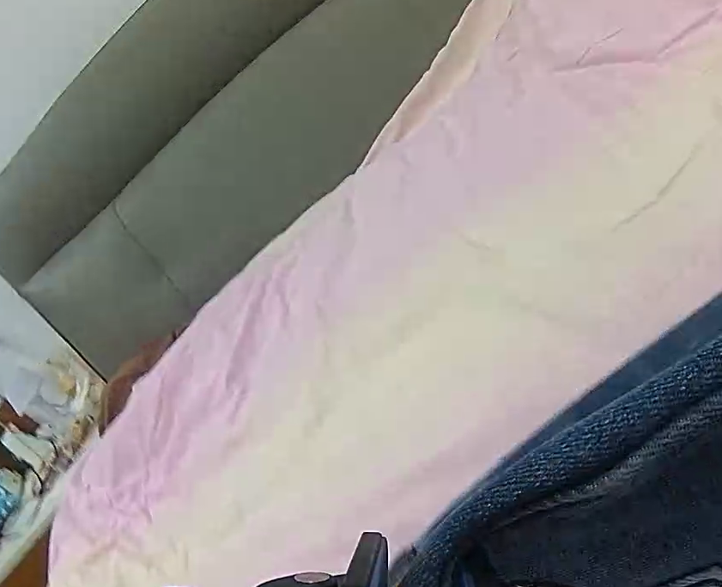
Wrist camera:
Operator: Give a pixel on a bed, and its distance along the optical axis in mm. If something is missing from the image, reply 'null'.
Robot: (510, 215), 613 millimetres
Operator: Order the spot at (1, 432) and the spot at (603, 338) by distance to the camera: which is closest?
Robot: The nearer one is the spot at (603, 338).
Operator: Tell me how far it is between the spot at (335, 492) and the spot at (578, 321). In mm, please.
Robot: Roughly 246 millimetres.
